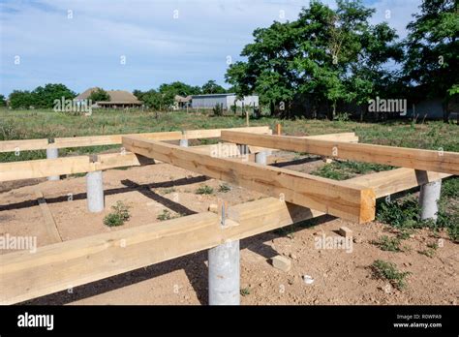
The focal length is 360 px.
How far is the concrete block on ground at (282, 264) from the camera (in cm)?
360.5
